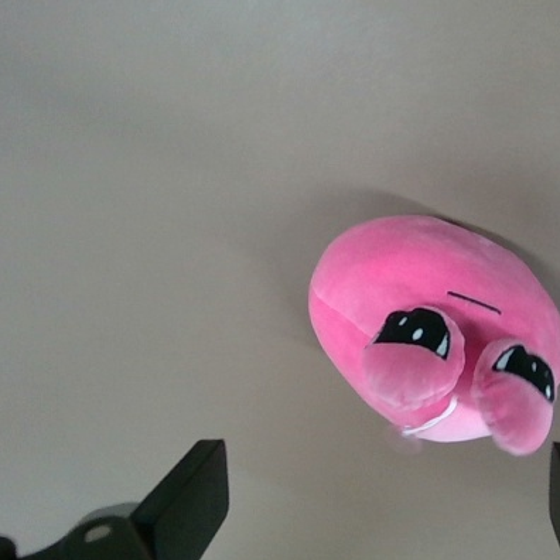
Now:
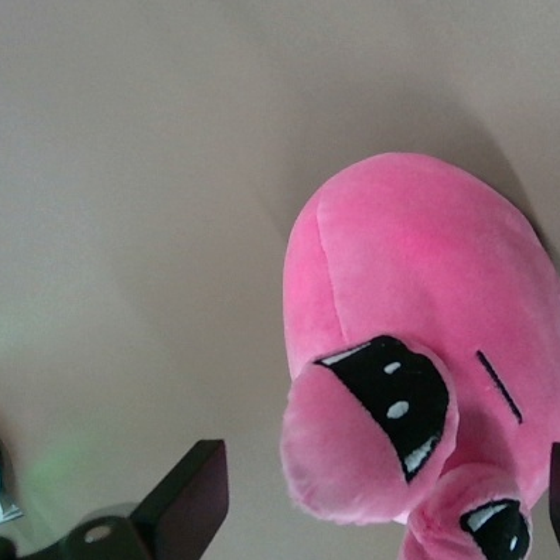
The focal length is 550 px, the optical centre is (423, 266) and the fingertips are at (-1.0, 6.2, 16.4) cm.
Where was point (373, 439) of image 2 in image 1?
[412, 351]
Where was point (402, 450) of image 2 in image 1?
[431, 347]
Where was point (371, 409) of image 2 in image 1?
[403, 341]
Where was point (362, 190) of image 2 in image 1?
[331, 264]
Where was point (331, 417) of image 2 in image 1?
[387, 359]
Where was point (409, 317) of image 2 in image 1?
[398, 300]
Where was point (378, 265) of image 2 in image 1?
[366, 291]
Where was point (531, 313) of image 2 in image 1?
[462, 255]
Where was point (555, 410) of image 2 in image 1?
[518, 296]
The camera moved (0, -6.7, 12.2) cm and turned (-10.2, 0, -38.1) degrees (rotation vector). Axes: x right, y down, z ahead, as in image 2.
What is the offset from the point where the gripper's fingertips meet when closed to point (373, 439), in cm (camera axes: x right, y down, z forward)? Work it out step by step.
Match in image 1: (412, 351)
Lens distortion: small
Corrected for the turn = (412, 351) rotated by (10.2, 0, 38.1) degrees = (394, 235)
Disparity in y = 235 − 439 = -204 px
Pixels from centre = 235 − 266 = -31 px
Depth = (focal length × move down − pixels from centre × move ahead) ÷ disparity = (550 × (-6.7) − (-31) × 12.2) ÷ (-204) = (-3685 − (-378.2)) ÷ (-204) = -3306.8 ÷ (-204) = 16.2 cm
Right of the camera = (x − centre x) × depth ÷ focal length = (373 − 423) × 16.2 ÷ 550 = -1.5 cm
Down from the camera = (y − centre y) × depth ÷ focal length = (439 − 266) × 16.2 ÷ 550 = 5.1 cm
Offset = (right, down, depth) − fingertips = (-1.5, 5.1, 16.2) − (-1.0, 6.2, 16.4) = (-0.5, -1.1, -0.2) cm
Between the fingers? maybe
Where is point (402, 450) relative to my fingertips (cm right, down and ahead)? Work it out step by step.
Match in image 1: (431, 347)
Lens distortion: small
Corrected for the turn = (431, 347) rotated by (10.2, 0, 38.1) degrees = (411, 243)
Disparity in y = 243 − 450 = -207 px
Pixels from centre = 243 − 266 = -23 px
Depth = (focal length × move down − pixels from centre × move ahead) ÷ disparity = (550 × (-6.7) − (-23) × 12.2) ÷ (-207) = (-3685 − (-280.6)) ÷ (-207) = -3404.4 ÷ (-207) = 16.4 cm
Right of the camera = (x − centre x) × depth ÷ focal length = (402 − 423) × 16.4 ÷ 550 = -0.6 cm
Down from the camera = (y − centre y) × depth ÷ focal length = (450 − 266) × 16.4 ÷ 550 = 5.5 cm
Offset = (right, down, depth) − fingertips = (-0.6, 5.5, 16.4) − (-1.0, 6.2, 16.4) = (0.4, -0.7, 0.0) cm
Between the fingers? yes
